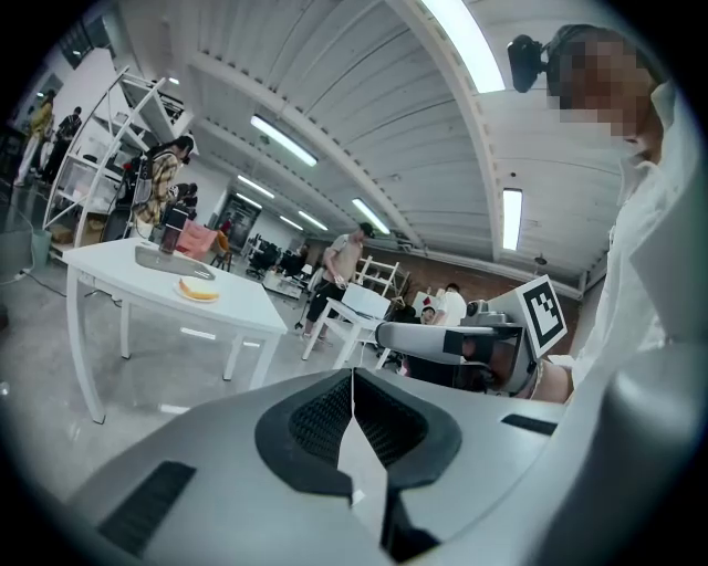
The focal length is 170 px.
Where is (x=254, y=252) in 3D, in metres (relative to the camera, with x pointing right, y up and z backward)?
(-2.977, 0.985, -4.686)

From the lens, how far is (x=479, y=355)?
12.8 cm

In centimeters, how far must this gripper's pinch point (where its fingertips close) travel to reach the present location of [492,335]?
12.6

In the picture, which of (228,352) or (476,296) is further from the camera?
(476,296)

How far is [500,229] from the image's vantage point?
195.7 cm

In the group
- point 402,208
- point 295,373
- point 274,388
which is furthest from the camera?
point 402,208

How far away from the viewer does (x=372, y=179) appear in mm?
2739

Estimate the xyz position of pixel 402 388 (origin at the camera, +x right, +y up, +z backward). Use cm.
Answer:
(2.6, -5.4, -7.8)

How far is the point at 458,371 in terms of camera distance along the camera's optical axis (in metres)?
0.150

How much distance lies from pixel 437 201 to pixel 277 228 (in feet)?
15.755

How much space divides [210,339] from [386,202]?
3.444m

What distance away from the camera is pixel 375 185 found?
2792 millimetres

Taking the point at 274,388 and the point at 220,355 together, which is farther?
the point at 220,355

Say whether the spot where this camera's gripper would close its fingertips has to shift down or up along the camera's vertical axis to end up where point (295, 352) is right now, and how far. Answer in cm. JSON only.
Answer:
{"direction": "down", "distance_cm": 77.3}

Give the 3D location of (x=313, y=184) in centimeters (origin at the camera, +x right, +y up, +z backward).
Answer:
(-95.4, 249.7, -374.1)

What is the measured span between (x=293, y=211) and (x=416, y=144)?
4444 mm

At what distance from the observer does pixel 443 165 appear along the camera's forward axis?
179.5 cm

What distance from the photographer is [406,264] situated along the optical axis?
4286mm

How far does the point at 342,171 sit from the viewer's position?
2858 mm

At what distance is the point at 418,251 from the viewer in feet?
13.025

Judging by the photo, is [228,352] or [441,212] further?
[441,212]

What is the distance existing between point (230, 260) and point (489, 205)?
13.200ft

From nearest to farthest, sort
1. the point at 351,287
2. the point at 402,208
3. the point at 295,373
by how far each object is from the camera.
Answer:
the point at 295,373, the point at 351,287, the point at 402,208

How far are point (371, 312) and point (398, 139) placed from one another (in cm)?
221.7

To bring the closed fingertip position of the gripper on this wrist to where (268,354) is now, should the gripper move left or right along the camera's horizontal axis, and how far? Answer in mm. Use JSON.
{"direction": "left", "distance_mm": 342}

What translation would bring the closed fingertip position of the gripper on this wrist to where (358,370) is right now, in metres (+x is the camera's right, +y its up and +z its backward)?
(-0.004, -0.001, 0.011)

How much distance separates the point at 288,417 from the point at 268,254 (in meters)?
5.441
